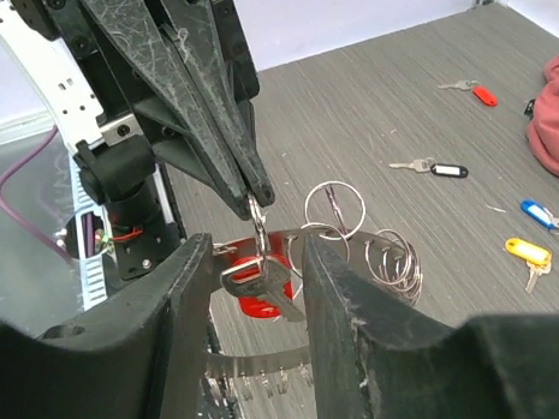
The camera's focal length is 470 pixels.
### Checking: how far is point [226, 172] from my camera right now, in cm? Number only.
16.2

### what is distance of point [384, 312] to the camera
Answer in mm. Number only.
86

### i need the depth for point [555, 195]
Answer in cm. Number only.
60.0

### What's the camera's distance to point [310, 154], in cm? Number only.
68.5

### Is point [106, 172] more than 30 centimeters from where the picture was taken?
yep

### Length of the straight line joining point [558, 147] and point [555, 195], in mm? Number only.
63

